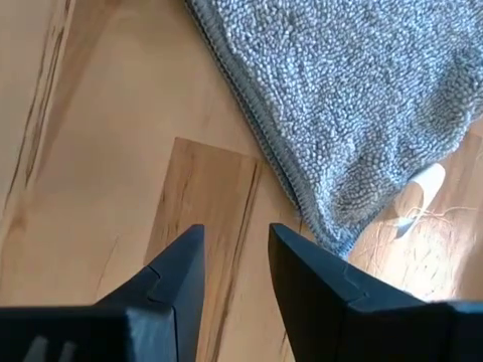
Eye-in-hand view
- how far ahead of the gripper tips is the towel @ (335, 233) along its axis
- I'd say 36 mm.
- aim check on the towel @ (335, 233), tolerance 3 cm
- No
